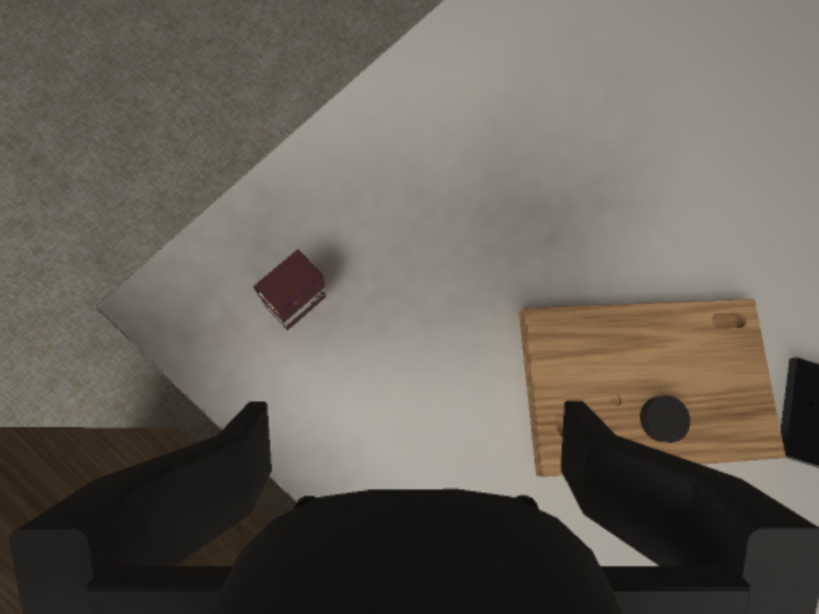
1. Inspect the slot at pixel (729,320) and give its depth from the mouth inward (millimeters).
12 mm
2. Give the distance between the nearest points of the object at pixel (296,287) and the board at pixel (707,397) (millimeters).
171 mm
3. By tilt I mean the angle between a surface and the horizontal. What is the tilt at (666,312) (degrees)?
0 degrees
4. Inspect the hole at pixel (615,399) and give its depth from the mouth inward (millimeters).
4 mm
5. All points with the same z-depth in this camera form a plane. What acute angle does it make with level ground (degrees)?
14 degrees
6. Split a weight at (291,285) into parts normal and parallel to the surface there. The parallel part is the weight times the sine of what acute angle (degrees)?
0 degrees
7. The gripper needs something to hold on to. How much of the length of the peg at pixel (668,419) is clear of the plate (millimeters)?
12 mm
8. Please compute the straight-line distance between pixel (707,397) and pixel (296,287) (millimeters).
363 mm
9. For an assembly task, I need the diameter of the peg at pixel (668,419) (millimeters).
38 mm
